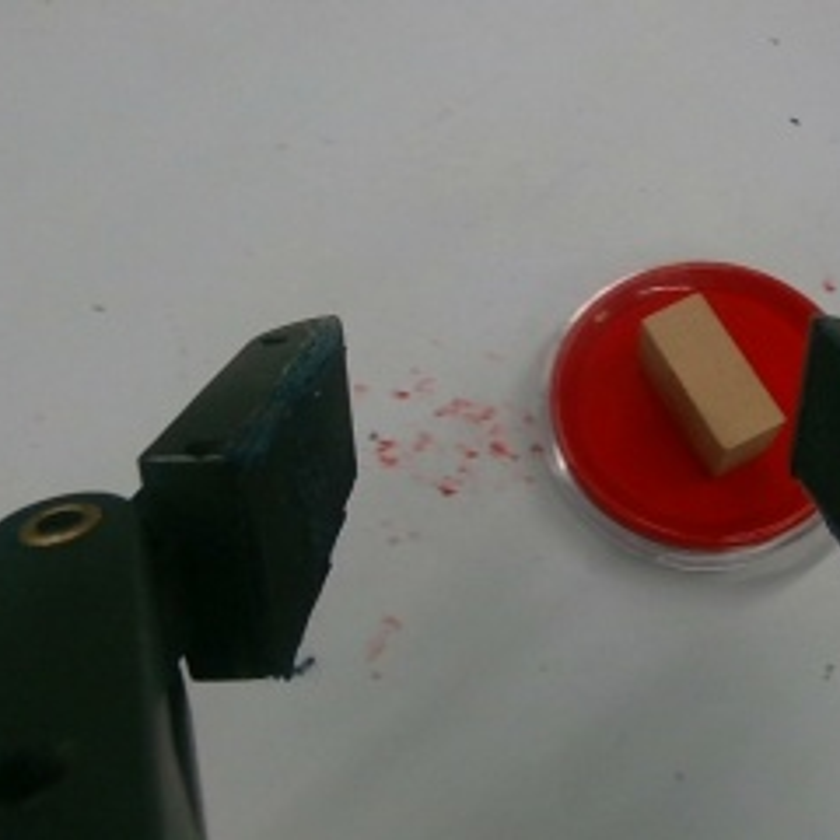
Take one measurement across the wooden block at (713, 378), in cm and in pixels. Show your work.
Physical size ≈ 2.0 cm
Edges: (670, 408), (743, 359)
Size in pixels = √((743 − 670)² + (408 − 359)²) = 88 px
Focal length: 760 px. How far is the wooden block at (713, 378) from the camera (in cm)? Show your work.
Distance from the camera = focal length × physical size ÷ size in pixels = 760 × 2.0 ÷ 88 = 17.3 cm
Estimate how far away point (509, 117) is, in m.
0.243
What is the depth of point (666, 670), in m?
0.177
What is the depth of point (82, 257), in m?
0.236
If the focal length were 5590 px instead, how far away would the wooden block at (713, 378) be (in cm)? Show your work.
Distance from the camera = focal length × physical size ÷ size in pixels = 5590 × 2.0 ÷ 88 = 127.0 cm
